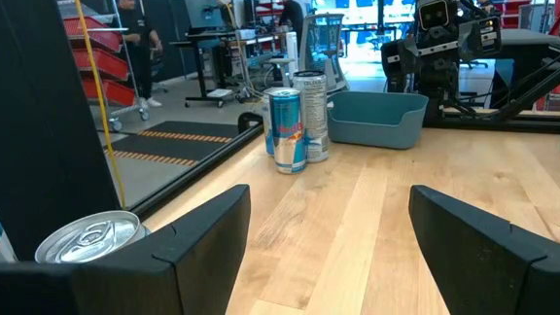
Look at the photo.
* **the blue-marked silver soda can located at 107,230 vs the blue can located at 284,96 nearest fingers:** The blue-marked silver soda can
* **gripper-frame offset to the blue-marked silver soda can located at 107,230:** Left: 5.5 inches / down: 2.6 inches / forward: 2.9 inches
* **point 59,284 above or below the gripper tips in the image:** Below
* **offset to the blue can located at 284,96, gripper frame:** Left: 2.0 inches / down: 2.0 inches / forward: 16.7 inches
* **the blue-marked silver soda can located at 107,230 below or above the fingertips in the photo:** Below
